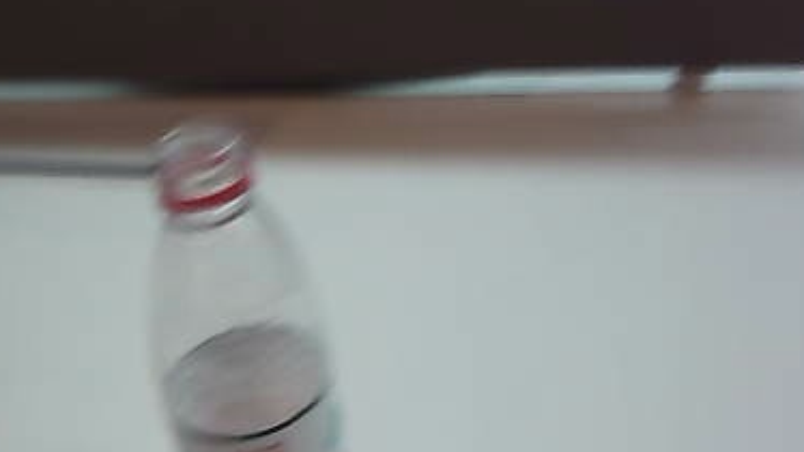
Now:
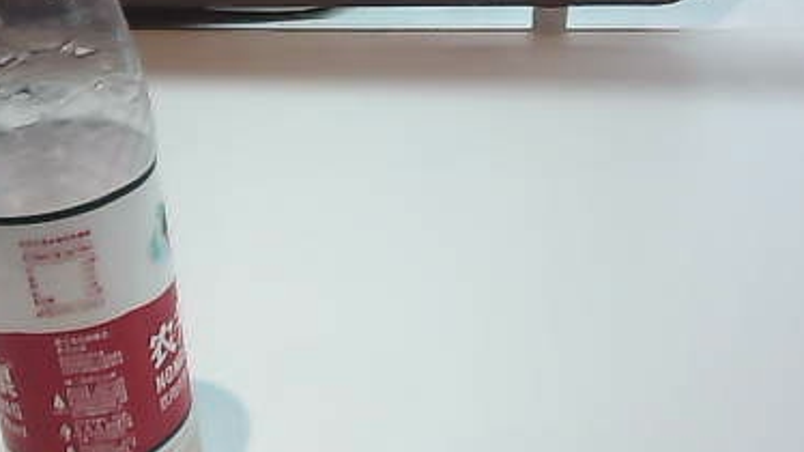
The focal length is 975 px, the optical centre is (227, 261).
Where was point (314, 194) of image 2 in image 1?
[459, 295]
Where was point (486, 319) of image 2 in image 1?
[617, 437]
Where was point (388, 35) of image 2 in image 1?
[527, 103]
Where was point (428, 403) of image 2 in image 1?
out of view
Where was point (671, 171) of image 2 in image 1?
[801, 269]
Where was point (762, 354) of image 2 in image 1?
out of view
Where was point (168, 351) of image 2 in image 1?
out of view
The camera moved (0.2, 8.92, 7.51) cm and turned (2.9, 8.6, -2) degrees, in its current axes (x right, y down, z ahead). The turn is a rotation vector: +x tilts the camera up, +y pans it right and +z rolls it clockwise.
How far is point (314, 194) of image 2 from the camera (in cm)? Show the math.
Match in image 1: (459, 295)
Lens distortion: small
Without the rotation = (459, 295) rotated by (-2.9, -8.6, 2) degrees = (307, 349)
Disparity in y = 349 - 194 = 155 px
Pixels from centre = 349 - 261 = 88 px
Depth = (focal length * move down - pixels from centre * move ahead) / disparity = (975 * 8.92 - 88 * 7.51) / 155 = (8697 - 660.88) / 155 = 8036.12 / 155 = 51.8 cm
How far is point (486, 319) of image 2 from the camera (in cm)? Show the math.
Match in image 1: (617, 437)
Lens distortion: small
Without the rotation = (617, 437) rotated by (-2.9, -8.6, 2) degrees = (452, 490)
Disparity in y = 490 - 319 = 171 px
Pixels from centre = 490 - 261 = 229 px
Depth = (focal length * move down - pixels from centre * move ahead) / disparity = (975 * 8.92 - 229 * 7.51) / 171 = (8697 - 1719.79) / 171 = 6977.21 / 171 = 40.8 cm
